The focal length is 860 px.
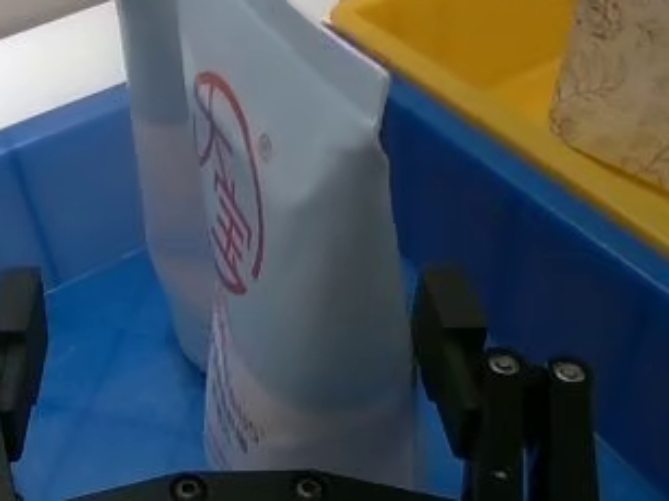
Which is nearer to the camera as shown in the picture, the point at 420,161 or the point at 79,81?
the point at 420,161

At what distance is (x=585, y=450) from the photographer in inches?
6.04

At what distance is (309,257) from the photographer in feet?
0.488

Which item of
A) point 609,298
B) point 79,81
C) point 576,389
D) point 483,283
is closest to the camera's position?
point 576,389

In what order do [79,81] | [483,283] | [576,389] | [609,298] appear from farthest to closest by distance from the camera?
[79,81] → [483,283] → [609,298] → [576,389]

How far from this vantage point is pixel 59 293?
12.10 inches

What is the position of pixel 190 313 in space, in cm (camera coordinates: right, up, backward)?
(-4.3, -1.9, -25.3)

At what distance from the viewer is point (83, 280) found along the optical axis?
31.2 centimetres

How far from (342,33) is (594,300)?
0.135m

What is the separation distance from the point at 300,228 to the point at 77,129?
161mm

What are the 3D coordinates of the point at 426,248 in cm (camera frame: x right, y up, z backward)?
(3.0, 0.1, -30.0)

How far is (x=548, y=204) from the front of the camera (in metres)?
0.242

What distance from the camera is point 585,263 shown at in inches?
9.37

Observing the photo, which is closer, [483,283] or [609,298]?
[609,298]

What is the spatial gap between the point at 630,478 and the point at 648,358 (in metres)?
0.043

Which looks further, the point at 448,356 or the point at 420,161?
the point at 420,161

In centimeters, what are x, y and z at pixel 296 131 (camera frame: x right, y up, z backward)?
(-0.7, 2.0, -14.2)

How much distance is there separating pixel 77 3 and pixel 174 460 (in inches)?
12.24

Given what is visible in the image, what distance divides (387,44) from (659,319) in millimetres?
133

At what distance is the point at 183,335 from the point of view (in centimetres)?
26.6

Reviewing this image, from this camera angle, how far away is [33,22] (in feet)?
1.501

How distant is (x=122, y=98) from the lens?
289mm

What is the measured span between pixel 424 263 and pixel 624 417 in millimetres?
82
